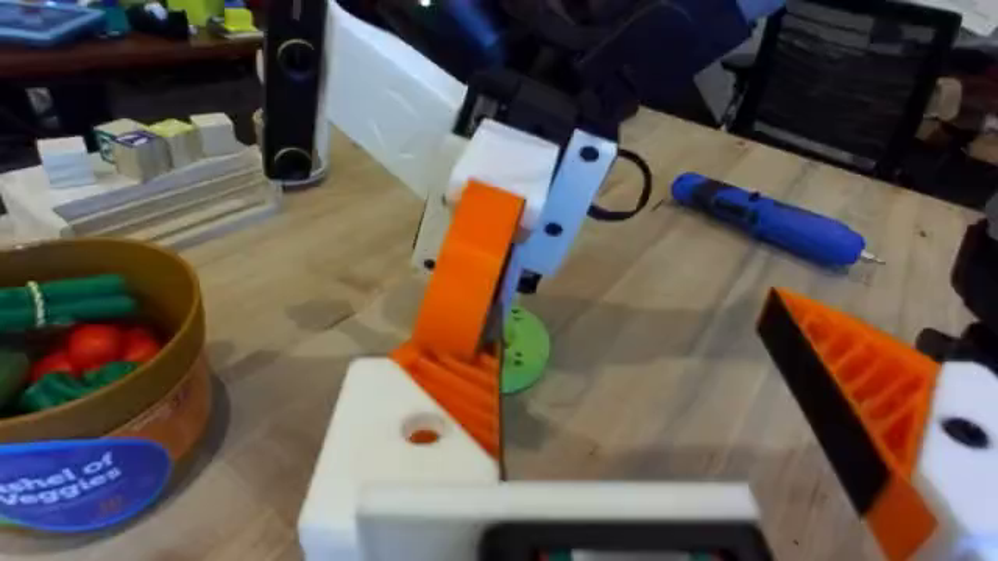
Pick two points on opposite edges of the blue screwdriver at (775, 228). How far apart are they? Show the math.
Physical size ≈ 4.2 cm
Edges: (771, 243), (784, 204)
Apparent size = √((784 - 771)² + (243 - 204)²) = 41 px
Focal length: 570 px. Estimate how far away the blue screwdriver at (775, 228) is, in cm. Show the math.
Distance = focal length × physical size / apparent size = 570 × 4.2 / 41 = 58.4 cm
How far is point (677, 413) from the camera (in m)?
0.397
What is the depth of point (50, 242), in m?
0.311
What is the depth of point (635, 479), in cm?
34.7
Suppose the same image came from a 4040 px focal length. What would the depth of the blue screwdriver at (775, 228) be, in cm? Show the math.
Distance = focal length × physical size / apparent size = 4040 × 4.2 / 41 = 413.9 cm
